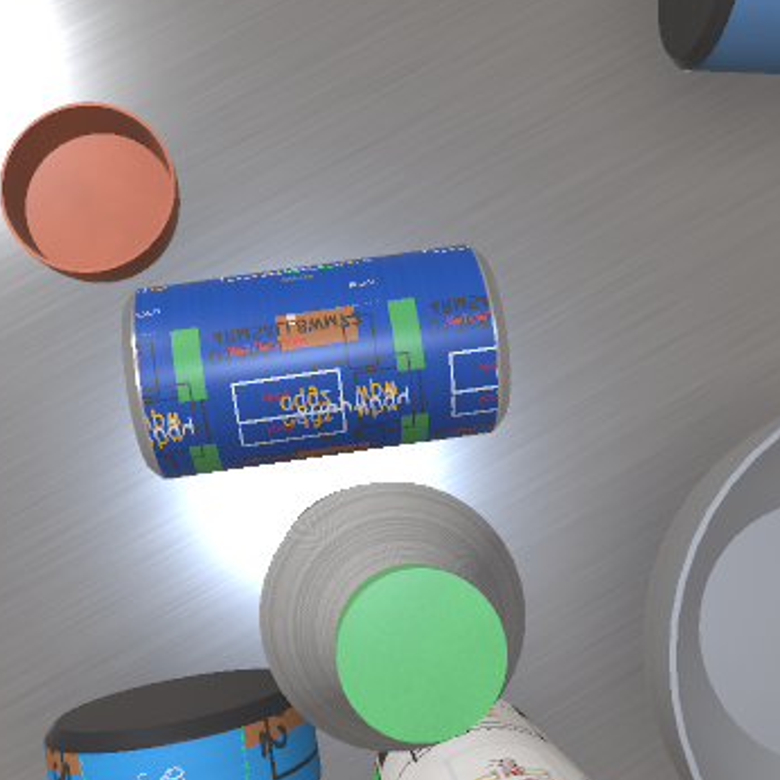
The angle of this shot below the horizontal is 82°.
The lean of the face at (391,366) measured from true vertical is 73°.
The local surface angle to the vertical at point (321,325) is 79°.
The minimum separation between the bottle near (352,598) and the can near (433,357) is 0.012 m.
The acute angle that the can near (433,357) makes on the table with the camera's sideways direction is 9°.
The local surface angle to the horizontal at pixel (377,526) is 64°.
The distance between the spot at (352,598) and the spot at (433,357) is 0.140 m.
